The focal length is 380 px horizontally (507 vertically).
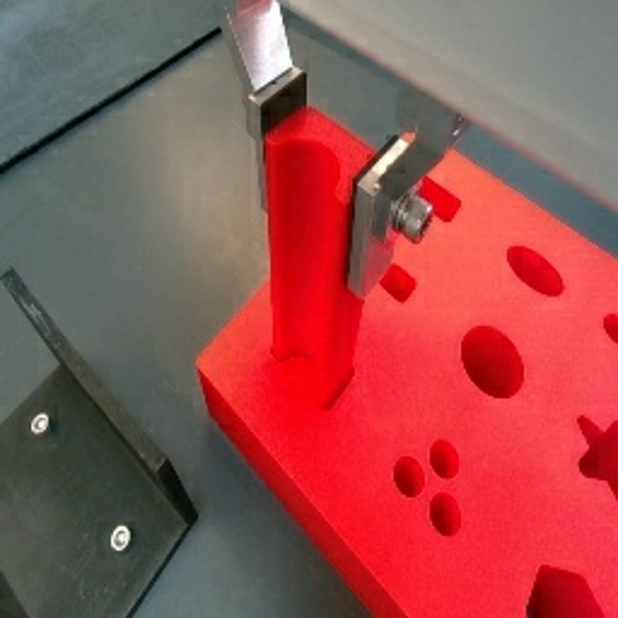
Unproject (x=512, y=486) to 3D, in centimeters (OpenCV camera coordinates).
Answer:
(10.1, 6.4, 17.9)

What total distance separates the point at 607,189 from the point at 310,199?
0.090 metres

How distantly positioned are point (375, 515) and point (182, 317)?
168 millimetres

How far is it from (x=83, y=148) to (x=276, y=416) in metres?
0.287

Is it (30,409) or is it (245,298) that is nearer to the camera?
(30,409)

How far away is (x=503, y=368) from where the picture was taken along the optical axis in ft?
0.738

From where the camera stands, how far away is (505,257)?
0.802 ft

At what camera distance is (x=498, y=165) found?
0.367 m

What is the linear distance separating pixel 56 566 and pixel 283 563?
0.116 m

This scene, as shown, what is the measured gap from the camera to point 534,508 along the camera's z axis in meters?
0.175

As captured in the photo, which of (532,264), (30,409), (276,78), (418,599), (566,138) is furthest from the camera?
(532,264)

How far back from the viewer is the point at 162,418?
0.770 ft

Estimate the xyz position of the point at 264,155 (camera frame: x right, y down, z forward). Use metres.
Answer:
(-0.013, -0.041, 0.133)

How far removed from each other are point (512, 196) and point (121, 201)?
1.009 feet

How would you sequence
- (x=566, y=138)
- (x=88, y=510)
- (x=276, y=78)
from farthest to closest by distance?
(x=88, y=510) > (x=276, y=78) > (x=566, y=138)

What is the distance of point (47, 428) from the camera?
218 mm

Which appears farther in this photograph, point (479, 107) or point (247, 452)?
point (247, 452)

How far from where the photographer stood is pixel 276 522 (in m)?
0.212

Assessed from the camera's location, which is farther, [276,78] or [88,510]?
[88,510]

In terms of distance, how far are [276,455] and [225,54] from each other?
0.371m

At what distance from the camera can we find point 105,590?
0.610 feet

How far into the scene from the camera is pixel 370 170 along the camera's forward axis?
0.110m

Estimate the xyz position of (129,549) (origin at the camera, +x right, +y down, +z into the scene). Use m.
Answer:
(-0.090, 0.094, 0.195)
